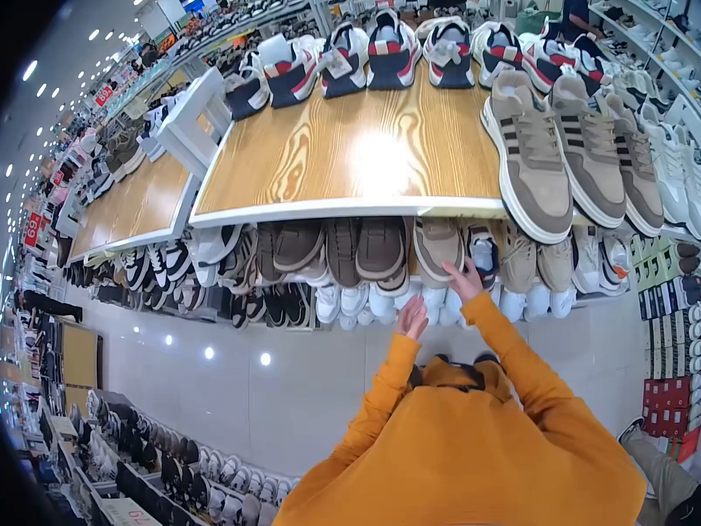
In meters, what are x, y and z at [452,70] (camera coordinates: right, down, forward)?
(0.174, -0.367, 0.383)

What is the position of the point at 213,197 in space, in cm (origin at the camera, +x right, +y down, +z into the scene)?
(-27.2, -12.9, 47.0)

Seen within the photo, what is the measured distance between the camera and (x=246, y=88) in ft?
1.604

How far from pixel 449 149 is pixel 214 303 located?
112.6 cm

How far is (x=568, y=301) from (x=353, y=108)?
1.016m

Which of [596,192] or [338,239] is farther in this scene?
[338,239]

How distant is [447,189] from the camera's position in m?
0.354

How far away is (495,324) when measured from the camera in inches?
17.69

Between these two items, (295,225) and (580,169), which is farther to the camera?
(295,225)

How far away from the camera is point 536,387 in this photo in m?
0.335

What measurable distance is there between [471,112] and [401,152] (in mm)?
158

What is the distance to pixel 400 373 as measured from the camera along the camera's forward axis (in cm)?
45.0

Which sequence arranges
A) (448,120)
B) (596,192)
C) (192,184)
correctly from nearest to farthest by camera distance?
(596,192) < (448,120) < (192,184)

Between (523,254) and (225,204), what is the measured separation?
67.8cm

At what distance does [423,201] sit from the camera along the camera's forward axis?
357 mm

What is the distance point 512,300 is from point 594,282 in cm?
38.7

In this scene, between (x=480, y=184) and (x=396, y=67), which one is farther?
(x=396, y=67)

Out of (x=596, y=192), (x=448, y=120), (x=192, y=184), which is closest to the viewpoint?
(x=596, y=192)

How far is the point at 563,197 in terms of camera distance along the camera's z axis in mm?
249

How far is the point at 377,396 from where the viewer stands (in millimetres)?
432

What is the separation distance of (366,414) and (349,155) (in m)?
0.446

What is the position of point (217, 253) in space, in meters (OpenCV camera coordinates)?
(-0.364, -0.029, 0.669)

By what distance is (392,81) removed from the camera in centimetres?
42.5
